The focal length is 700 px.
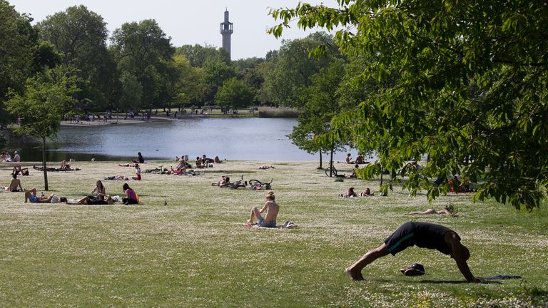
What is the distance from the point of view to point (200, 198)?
35094 millimetres

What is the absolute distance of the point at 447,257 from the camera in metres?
17.5

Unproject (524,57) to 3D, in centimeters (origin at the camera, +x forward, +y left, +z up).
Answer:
(1196, -429, 166)

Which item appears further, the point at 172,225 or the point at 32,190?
the point at 32,190

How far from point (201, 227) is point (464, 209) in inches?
457

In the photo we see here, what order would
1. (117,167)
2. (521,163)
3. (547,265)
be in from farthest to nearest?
1. (117,167)
2. (547,265)
3. (521,163)

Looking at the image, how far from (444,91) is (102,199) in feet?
69.3

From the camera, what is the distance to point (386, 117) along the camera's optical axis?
481 inches

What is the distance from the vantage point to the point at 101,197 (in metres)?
31.5

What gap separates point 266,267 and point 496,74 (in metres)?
7.72

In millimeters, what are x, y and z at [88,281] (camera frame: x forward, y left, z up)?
(14602, 3889, -2665)

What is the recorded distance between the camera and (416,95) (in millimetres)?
11938

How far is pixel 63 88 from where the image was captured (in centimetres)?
3988

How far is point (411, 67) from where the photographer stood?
12422 mm

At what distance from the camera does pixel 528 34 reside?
10828 millimetres

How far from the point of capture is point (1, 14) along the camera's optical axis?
74875 mm

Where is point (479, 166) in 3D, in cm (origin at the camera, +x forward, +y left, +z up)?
(1128, -333, -20)

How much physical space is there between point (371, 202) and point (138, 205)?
1094cm

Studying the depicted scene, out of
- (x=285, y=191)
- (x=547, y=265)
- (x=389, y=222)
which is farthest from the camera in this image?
(x=285, y=191)

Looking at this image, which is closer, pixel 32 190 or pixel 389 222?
pixel 389 222

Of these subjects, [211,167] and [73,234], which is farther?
[211,167]

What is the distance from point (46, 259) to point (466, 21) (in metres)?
11.5

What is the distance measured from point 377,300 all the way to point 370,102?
356 cm
